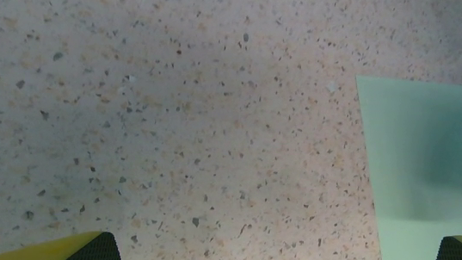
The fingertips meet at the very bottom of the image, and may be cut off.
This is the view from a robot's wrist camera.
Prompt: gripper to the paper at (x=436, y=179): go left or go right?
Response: right

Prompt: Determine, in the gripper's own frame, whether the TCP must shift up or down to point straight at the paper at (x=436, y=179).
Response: down

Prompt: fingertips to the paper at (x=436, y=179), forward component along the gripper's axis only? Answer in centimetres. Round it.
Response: 14

